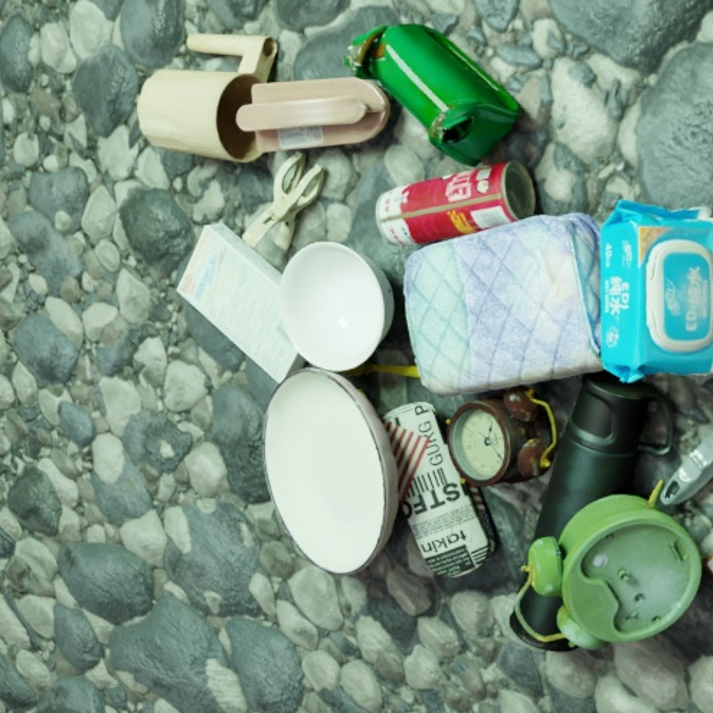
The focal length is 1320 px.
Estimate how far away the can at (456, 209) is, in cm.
114.1
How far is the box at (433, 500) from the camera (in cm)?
121.9
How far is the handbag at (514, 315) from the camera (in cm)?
111.4
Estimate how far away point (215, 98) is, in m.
1.22
